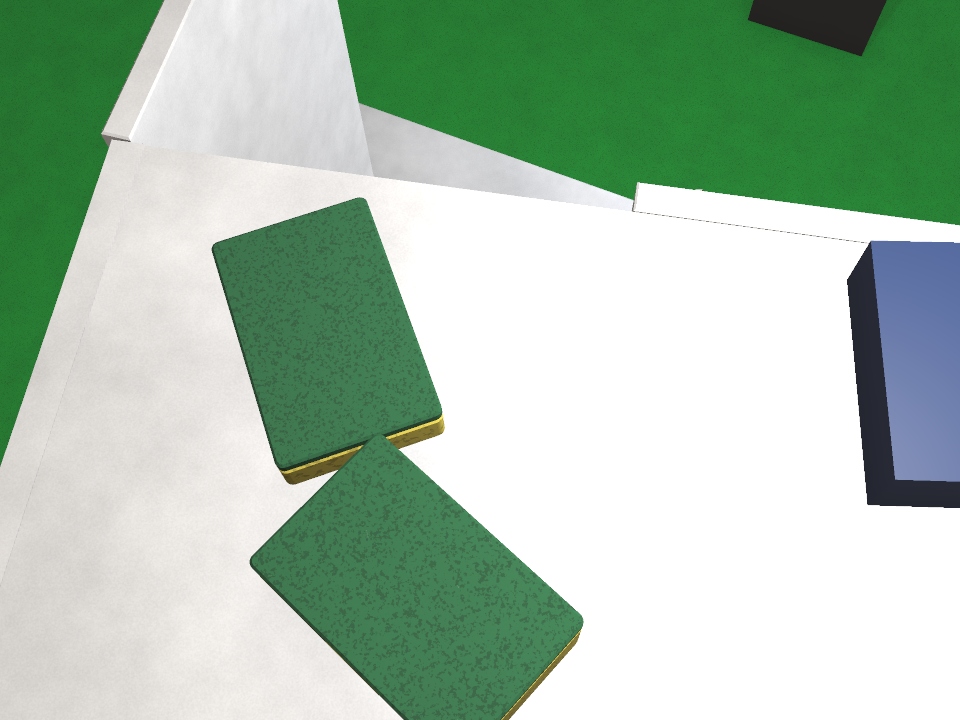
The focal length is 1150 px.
Question: Please compare pixel x=368, y=482 and pixel x=816, y=290 and say which is nearer to the camera.
Answer: I'd say pixel x=368, y=482.

Question: Depth estimate for the sponge at x=417, y=592, please. Give it in cm.
Answer: 38.5 cm or so.

Question: Pick the farther one: pixel x=921, y=538 or pixel x=934, y=87.
Answer: That would be pixel x=934, y=87.

Question: Which of pixel x=855, y=198 or pixel x=79, y=586 is the shorter distance from the camera?
Answer: That's pixel x=79, y=586.

Question: how far is it the sponge at x=417, y=592 to pixel x=79, y=586
Give it in cm.
Answer: roughly 13.4 cm

Question: depth of pixel x=555, y=649
Give it in cm.
Answer: It's about 37.6 cm away.

